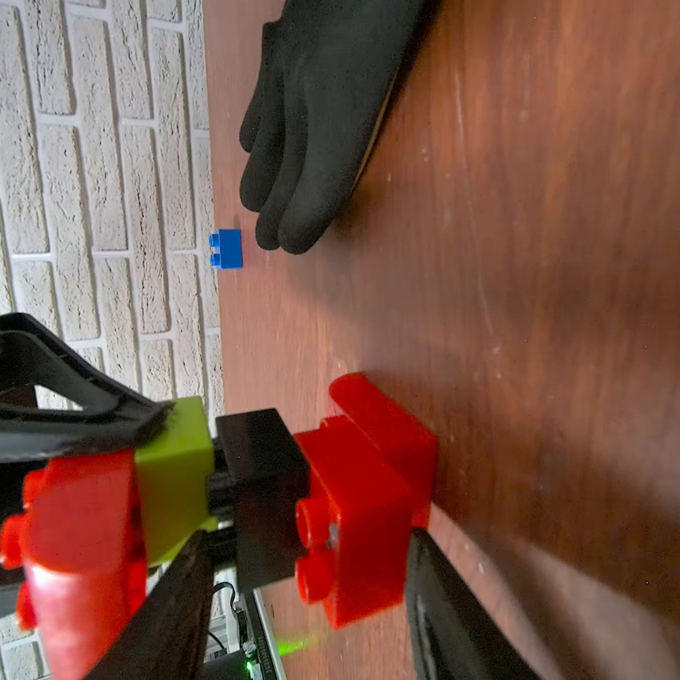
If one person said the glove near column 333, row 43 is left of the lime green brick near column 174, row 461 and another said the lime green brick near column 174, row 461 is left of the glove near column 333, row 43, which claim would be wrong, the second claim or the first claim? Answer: the first claim
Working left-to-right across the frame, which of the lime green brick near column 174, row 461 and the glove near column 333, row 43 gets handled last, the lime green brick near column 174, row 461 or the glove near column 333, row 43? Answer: the glove
